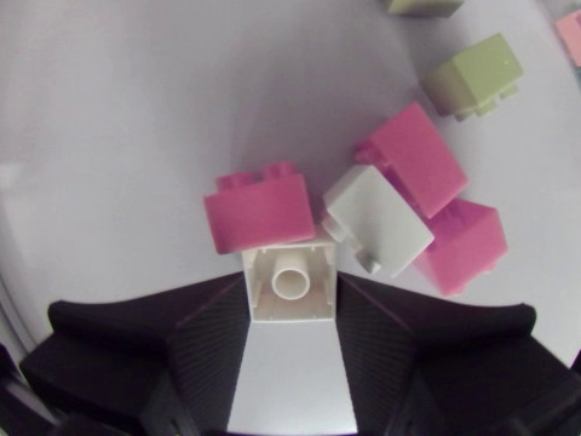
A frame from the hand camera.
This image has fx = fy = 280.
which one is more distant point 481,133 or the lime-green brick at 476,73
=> Point 481,133
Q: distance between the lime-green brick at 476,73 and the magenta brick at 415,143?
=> 1.4 inches
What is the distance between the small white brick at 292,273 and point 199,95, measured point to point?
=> 3.3 inches
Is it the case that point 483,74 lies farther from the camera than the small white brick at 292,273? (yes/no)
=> No
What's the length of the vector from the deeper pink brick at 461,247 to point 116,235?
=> 6.0 inches
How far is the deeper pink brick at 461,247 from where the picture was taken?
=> 3.1 inches
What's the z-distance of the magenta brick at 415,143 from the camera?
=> 2.9 inches
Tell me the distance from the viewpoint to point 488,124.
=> 3.9 inches
